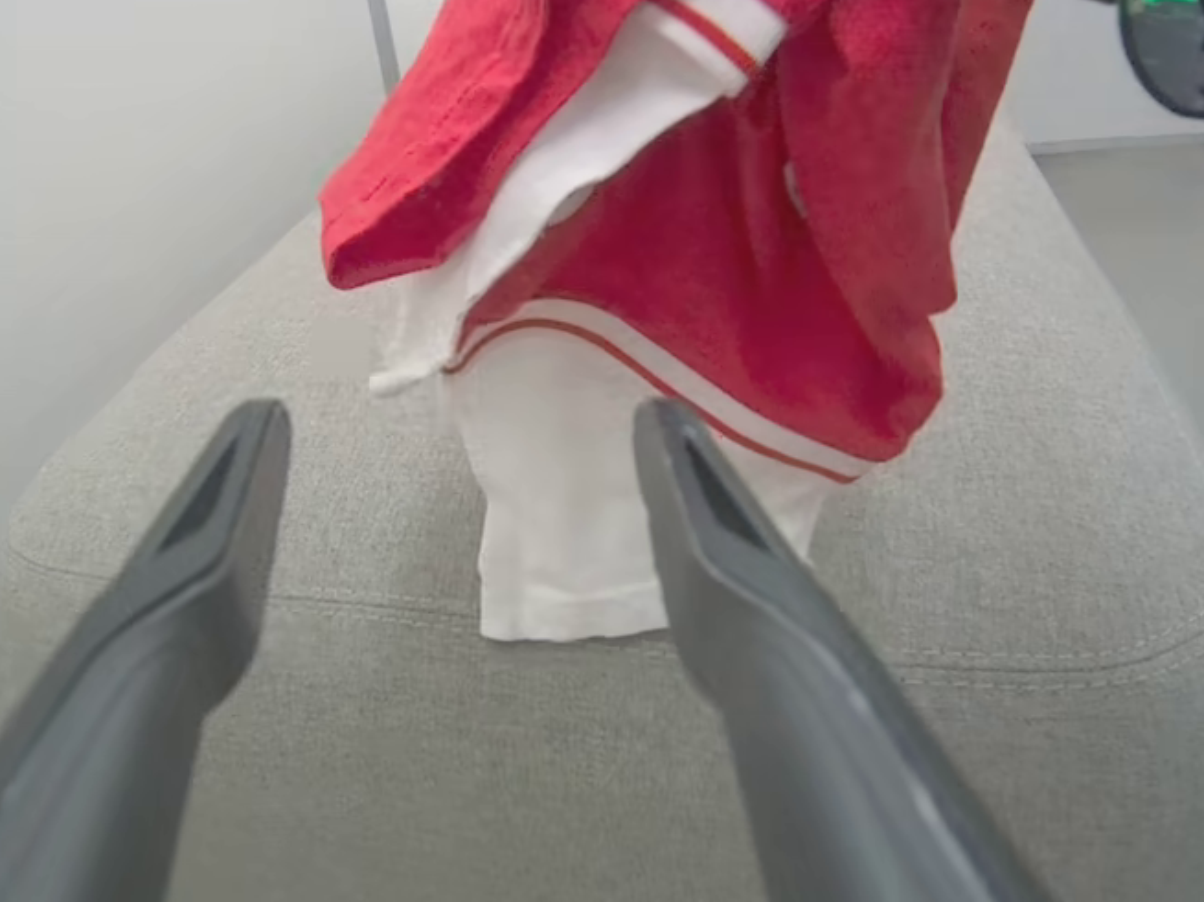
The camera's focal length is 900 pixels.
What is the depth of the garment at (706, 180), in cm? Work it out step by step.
Real span ≈ 13.5 cm
Edge pixels: (385, 108), (948, 235)
Span in the image = √((948 - 385)² + (235 - 108)²) = 577 px
Depth = focal length × real span / span in the image = 900 × 13.5 / 577 = 21.1 cm
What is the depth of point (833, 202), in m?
0.202
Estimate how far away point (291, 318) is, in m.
0.504
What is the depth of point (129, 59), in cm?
90.6
